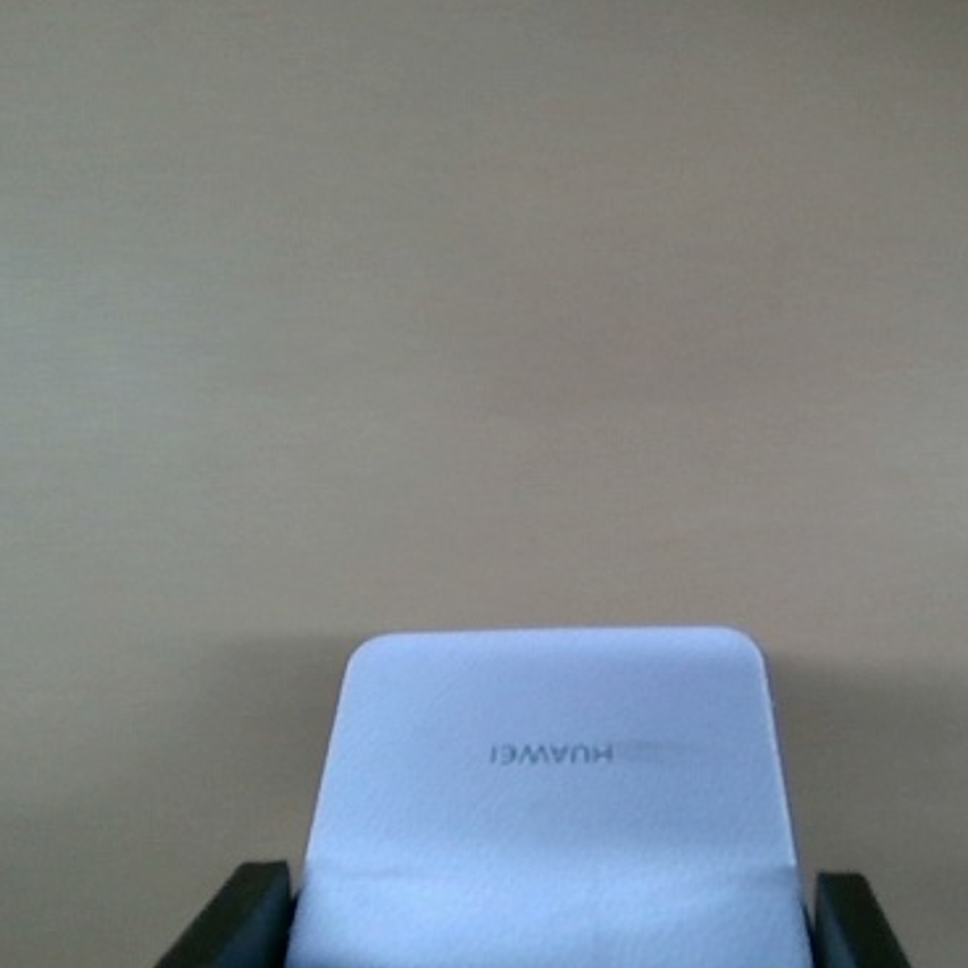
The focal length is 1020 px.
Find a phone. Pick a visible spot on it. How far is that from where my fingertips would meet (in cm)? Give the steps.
Where the fingertips would meet: at (563, 906), depth ~ 16.4 cm
Phone: at (551, 953), depth ~ 13.6 cm
Ahead = object depth - fingertip depth = 13.6 - 16.4 = -2.8 cm
Right of the fingertips ~ 0.0 cm
Down from the fingertips ~ -0.4 cm
Total distance = sqrt(ahead**2 + right**2 + down**2) = sqrt((-2.8)**2 + 0.0**2 + (-0.4)**2) = 2.8 cm
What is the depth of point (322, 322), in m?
0.23
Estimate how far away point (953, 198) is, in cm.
26.2
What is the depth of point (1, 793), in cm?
22.1
